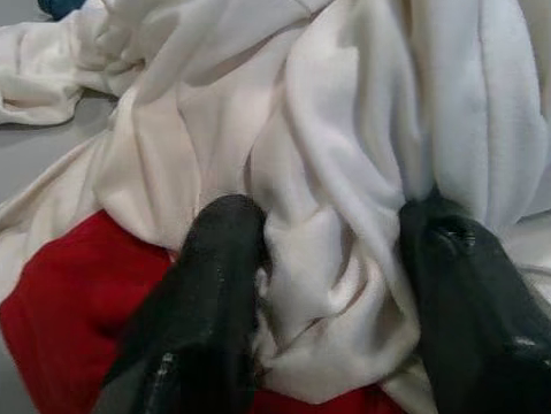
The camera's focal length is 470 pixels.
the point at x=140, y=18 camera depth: 14 cm
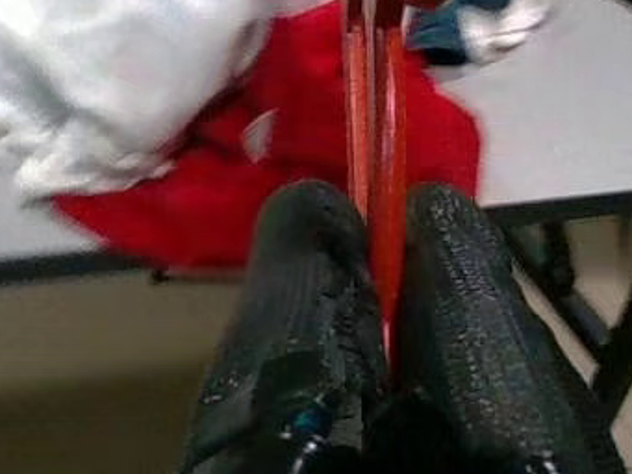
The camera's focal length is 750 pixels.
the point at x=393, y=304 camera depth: 8 cm
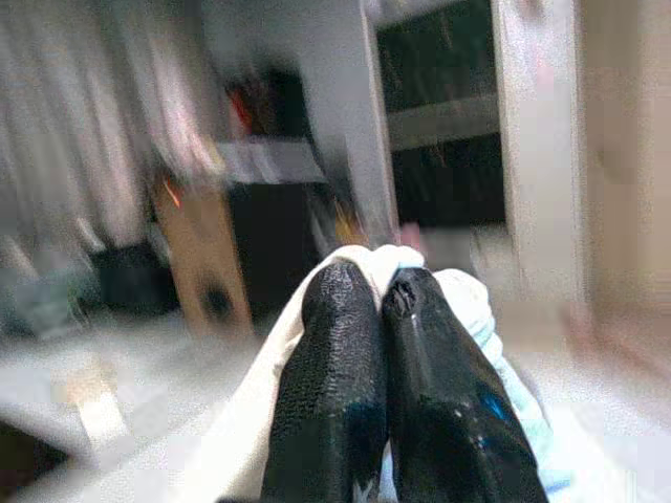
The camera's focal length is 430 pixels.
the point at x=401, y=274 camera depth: 9 cm
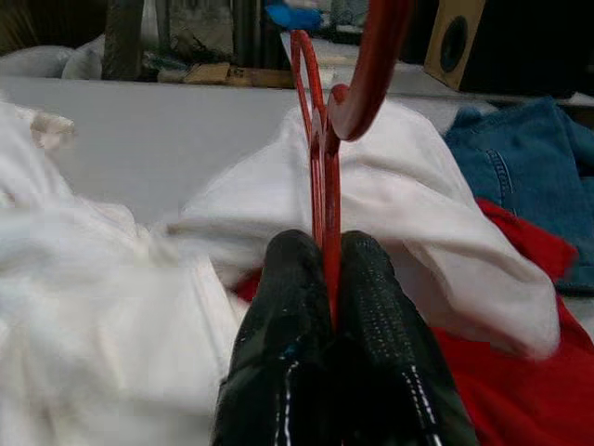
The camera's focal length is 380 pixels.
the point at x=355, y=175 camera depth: 19 cm
